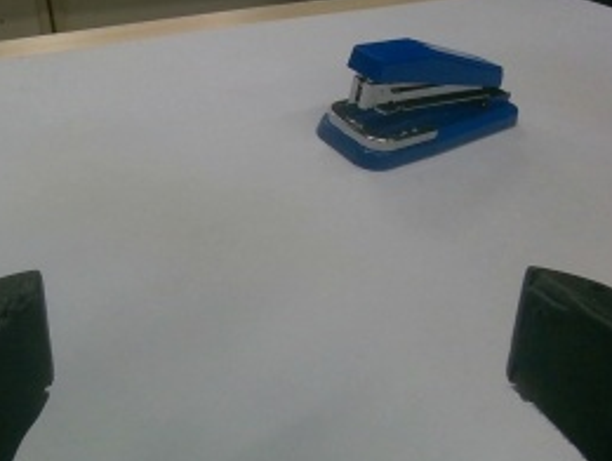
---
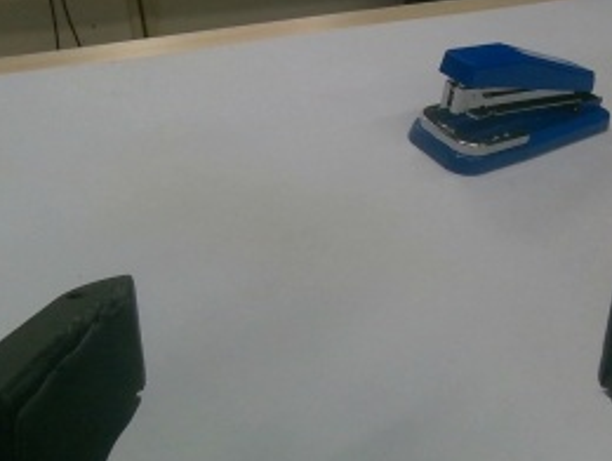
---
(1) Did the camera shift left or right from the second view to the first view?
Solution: Right.
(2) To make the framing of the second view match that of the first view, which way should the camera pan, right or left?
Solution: Right.
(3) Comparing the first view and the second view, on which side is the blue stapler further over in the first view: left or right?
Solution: Left.
